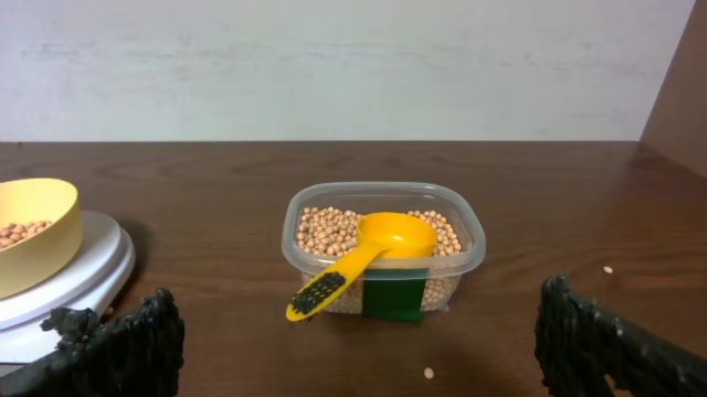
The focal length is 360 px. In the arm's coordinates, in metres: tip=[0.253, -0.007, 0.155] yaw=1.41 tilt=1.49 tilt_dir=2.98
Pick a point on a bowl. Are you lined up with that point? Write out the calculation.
Bowl: pixel (40, 199)
Where the gripper would land if lowered straight down: below the picture
Offset right in the picture: about -0.281 m
Offset up in the picture: about 0.211 m
Picture right, in the arm's axes = (cos(yaw), sin(yaw)) = (cos(1.41), sin(1.41)) = (0.160, 0.987)
Picture up, in the arm's axes = (-sin(yaw), cos(yaw)) = (-0.987, 0.160)
Move = offset right * picture right + offset up * picture up = -0.281 * (0.160, 0.987) + 0.211 * (-0.987, 0.160) = (-0.253, -0.244) m
Target = tip + move = (0.253, -0.007) + (-0.253, -0.244) = (0.000, -0.251) m
Length of the move = sqrt((-0.253)^2 + (-0.244)^2) = 0.351 m
Lined up (within 0.02 m)? 0.351 >= 0.02, so no
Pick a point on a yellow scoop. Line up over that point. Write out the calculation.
Yellow scoop: pixel (393, 235)
Where the gripper would land if lowered straight down: below the picture
Offset right in the picture: about 0.035 m
Offset up in the picture: about 0.178 m
Picture right, in the arm's axes = (cos(yaw), sin(yaw)) = (cos(1.41), sin(1.41)) = (0.160, 0.987)
Picture up, in the arm's axes = (-sin(yaw), cos(yaw)) = (-0.987, 0.160)
Move = offset right * picture right + offset up * picture up = 0.035 * (0.160, 0.987) + 0.178 * (-0.987, 0.160) = (-0.170, 0.063) m
Target = tip + move = (0.253, -0.007) + (-0.170, 0.063) = (0.083, 0.056) m
Length of the move = sqrt((-0.170)^2 + 0.063^2) = 0.181 m
Already lined up (within 0.02 m)? 0.181 >= 0.02, so no
